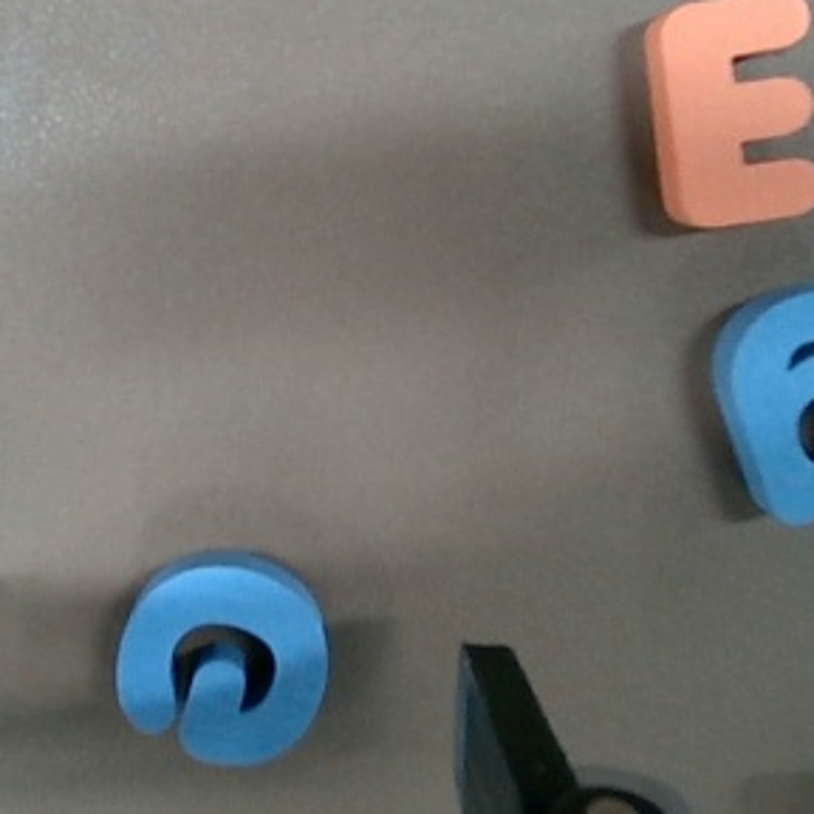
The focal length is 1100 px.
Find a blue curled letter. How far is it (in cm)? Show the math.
Position in the image: (221, 594)
Edge pixels: (133, 610), (320, 703)
Apparent size = √((320 − 133)² + (703 − 610)²) = 209 px
Actual size ≈ 3.2 cm
Distance from the camera = focal length × actual size ÷ apparent size = 1100 × 3.2 ÷ 209 = 16.8 cm
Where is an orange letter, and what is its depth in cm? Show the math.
Position in the image: (705, 114)
Edge pixels: (653, 118), (813, 102)
Apparent size = √((813 − 653)² + (118 − 102)²) = 161 px
Actual size ≈ 2.2 cm
Distance from the camera = focal length × actual size ÷ apparent size = 1100 × 2.2 ÷ 161 = 15.0 cm
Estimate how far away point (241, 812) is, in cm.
17.6
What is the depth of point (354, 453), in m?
0.17
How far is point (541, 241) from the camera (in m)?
0.16
